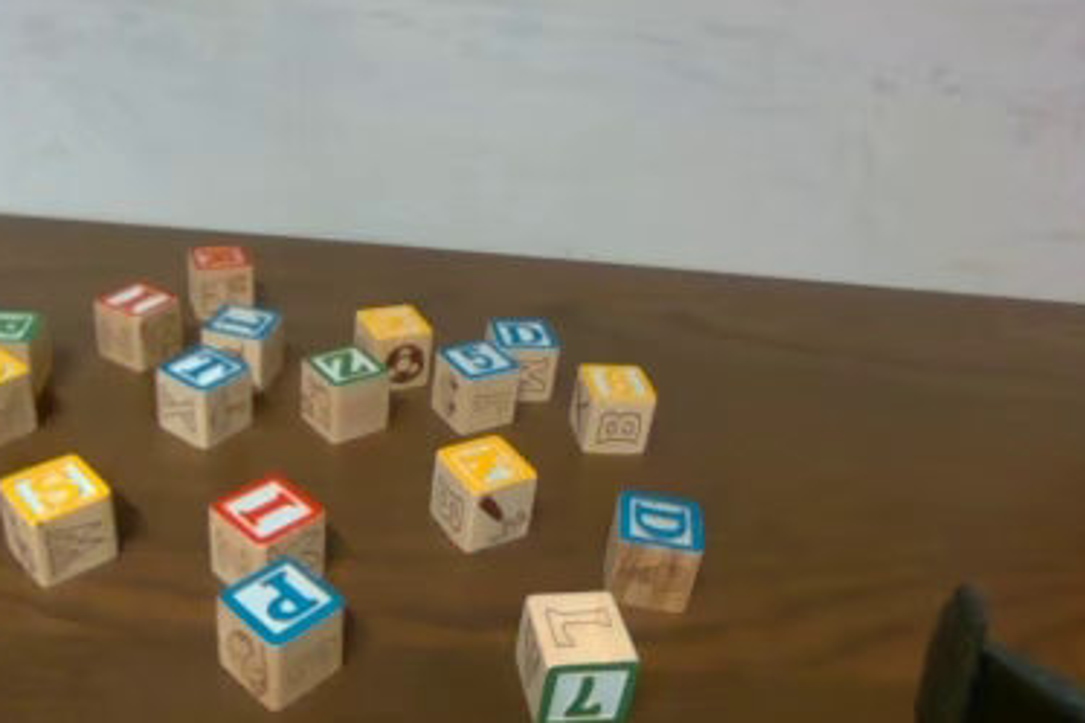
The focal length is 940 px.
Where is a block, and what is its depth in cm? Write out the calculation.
Position in the image: (279, 605)
Opposite edges: (240, 577), (320, 680)
Size in the image = √((320 − 240)² + (680 − 577)²) = 130 px
Real size ≈ 4.2 cm
Distance = focal length × real size / size in the image = 940 × 4.2 / 130 = 30.4 cm
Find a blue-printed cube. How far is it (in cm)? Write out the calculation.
Position in the image: (659, 529)
Opposite edges: (644, 604), (665, 499)
Size in the image = √((665 − 644)² + (604 − 499)²) = 107 px
Real size ≈ 4.0 cm
Distance = focal length × real size / size in the image = 940 × 4.0 / 107 = 35.1 cm
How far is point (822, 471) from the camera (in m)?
0.445
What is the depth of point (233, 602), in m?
0.291
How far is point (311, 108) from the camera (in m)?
0.578
